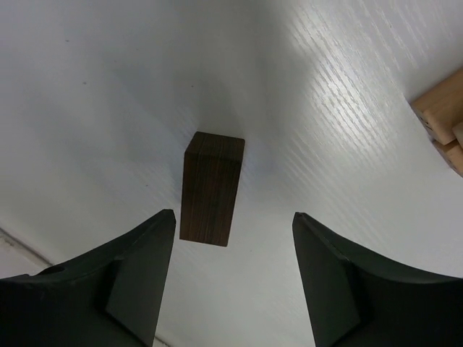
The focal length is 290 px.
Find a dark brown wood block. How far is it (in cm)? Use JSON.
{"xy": [213, 155], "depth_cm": 14.3}
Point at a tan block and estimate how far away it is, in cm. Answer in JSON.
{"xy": [438, 108], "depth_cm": 13.9}
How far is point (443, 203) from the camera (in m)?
0.176
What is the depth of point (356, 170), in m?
0.170
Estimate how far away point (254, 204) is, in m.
0.188
